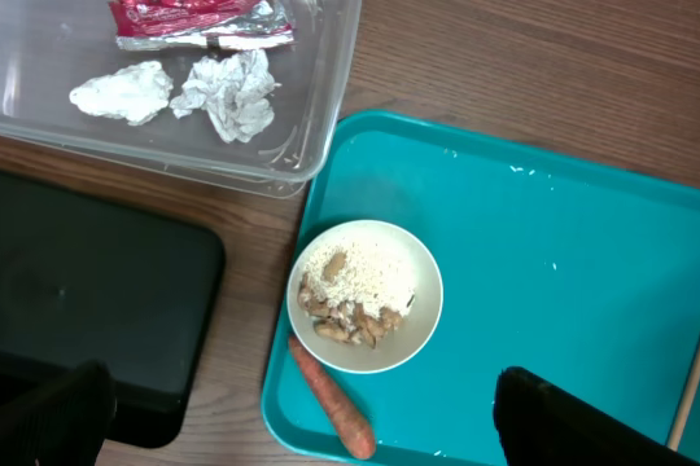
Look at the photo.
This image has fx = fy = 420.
Claim one: the red-and-silver foil wrapper at (231, 25) sits left of the orange carrot at (354, 431). Claim two: the red-and-silver foil wrapper at (231, 25) sits right of the orange carrot at (354, 431). Which claim is false, the first claim or the second claim?
Answer: The second claim.
Suppose something hits the red-and-silver foil wrapper at (231, 25) on the side opposite the orange carrot at (354, 431). Does the red-and-silver foil wrapper at (231, 25) move right or left in the image?
Answer: Right.
